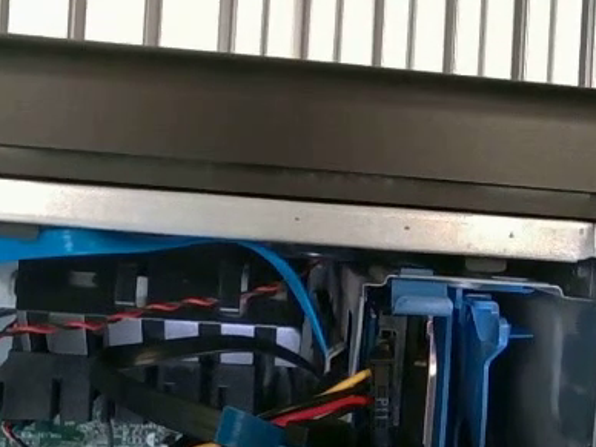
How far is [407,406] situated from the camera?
0.176m

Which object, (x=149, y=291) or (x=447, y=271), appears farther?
(x=149, y=291)

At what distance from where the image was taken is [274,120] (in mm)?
154

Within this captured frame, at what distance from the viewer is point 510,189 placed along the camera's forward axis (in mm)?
156

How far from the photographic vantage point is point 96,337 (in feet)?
0.757

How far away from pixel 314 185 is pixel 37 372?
0.142 metres

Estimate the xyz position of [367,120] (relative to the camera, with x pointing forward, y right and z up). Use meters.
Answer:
(0.155, 0.018, 0.027)

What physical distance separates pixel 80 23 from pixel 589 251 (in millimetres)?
286

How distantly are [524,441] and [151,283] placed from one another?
0.146 metres

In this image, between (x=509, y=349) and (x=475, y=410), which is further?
(x=509, y=349)

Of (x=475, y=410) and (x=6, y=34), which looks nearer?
(x=6, y=34)

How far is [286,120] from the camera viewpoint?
0.154 meters

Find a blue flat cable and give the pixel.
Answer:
[77, 243]

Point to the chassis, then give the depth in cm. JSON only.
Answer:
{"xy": [246, 120], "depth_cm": 15.4}

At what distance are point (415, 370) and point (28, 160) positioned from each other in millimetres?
120

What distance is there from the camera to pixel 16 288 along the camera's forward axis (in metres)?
0.223

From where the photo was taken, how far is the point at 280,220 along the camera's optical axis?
6.13 inches

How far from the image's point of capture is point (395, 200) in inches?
6.13

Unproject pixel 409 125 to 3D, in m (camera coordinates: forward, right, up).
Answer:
(0.155, 0.029, 0.026)

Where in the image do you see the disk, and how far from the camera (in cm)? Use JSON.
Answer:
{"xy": [387, 406], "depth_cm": 17.6}
